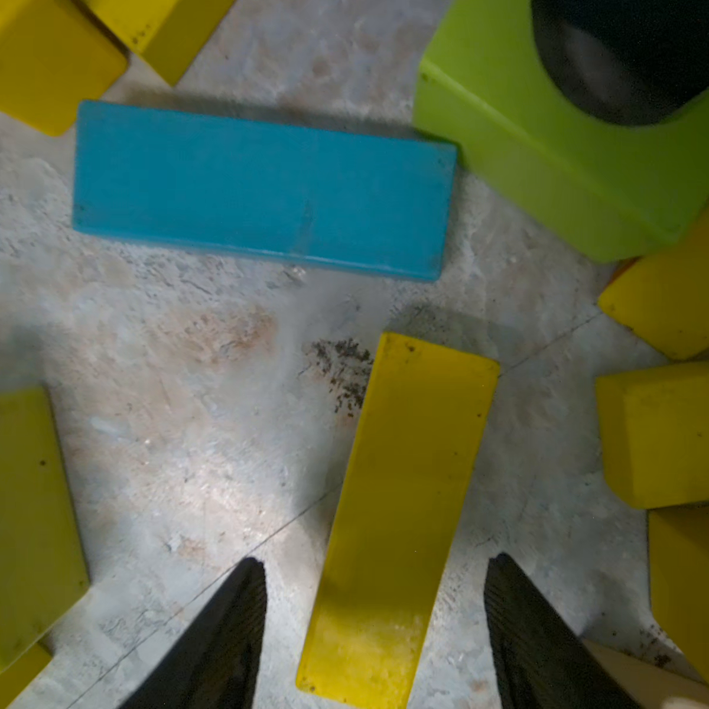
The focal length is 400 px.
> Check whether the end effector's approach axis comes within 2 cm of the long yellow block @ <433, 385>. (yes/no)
No
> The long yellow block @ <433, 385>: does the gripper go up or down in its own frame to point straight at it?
Up
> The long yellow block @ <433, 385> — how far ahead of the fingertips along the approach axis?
About 2 cm
